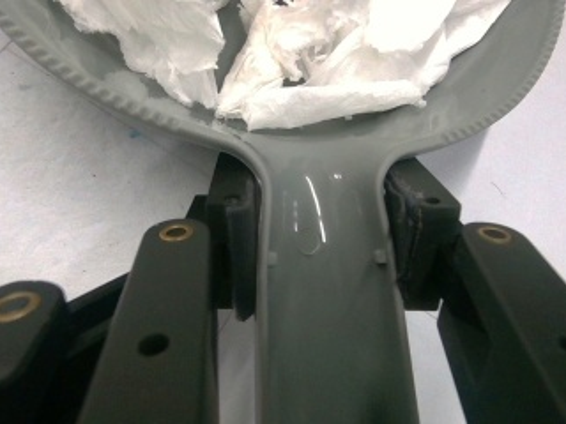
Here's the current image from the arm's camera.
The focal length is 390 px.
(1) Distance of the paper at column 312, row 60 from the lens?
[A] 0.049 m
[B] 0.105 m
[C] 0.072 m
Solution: B
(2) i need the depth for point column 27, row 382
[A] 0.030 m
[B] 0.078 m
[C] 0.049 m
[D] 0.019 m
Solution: C
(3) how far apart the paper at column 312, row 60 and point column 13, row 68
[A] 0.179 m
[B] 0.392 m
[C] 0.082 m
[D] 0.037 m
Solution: C
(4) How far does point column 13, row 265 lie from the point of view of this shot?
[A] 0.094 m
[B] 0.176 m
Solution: A
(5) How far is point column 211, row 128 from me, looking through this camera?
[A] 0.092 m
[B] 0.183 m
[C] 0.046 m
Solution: A
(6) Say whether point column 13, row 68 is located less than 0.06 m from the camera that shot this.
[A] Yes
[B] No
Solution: B
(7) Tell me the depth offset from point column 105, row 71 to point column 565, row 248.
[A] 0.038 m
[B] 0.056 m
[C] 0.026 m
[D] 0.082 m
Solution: A
